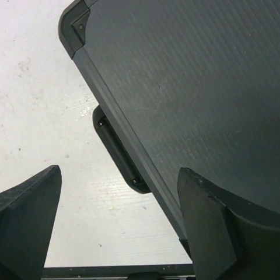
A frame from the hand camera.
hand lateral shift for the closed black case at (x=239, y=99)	Right 10.9 cm.
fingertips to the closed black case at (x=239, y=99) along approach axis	9.3 cm.
